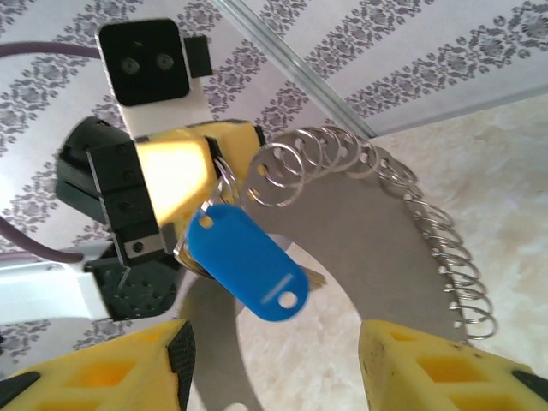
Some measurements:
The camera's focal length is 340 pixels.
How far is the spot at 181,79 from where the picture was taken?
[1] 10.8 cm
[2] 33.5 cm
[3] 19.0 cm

[3]

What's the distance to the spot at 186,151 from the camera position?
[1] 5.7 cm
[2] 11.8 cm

[2]

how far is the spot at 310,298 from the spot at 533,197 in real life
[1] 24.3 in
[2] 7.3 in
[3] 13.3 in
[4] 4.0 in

[3]

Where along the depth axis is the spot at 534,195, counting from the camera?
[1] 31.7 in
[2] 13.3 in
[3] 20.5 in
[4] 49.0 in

[2]

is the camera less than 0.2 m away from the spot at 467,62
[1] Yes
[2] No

[2]

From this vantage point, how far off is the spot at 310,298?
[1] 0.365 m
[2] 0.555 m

[2]

